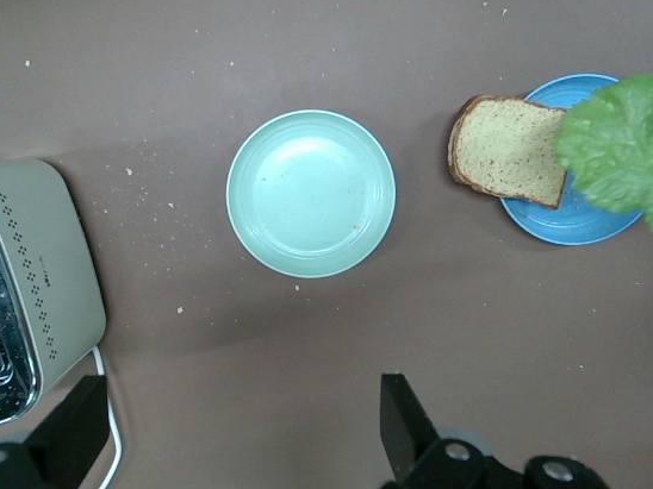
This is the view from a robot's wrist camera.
how far do my fingers have to go to hit the blue plate at x=310, y=182, each way
Tell me briefly. Answer: 5.2 centimeters right, 5.9 centimeters up and 40.1 centimeters forward, gripper frame.
Lateral shift needed to align the end effector with the slice at x=503, y=137? Tell me briefly. Answer: About 25.8 centimeters right, I think.
According to the camera on the gripper, do we move up or down to point at the slice at x=503, y=137? Tell me briefly. Answer: Up, as the camera sees it.
Depth estimate for the slice at x=503, y=137, please. Tell me briefly. Answer: About 50.1 centimeters from the camera.
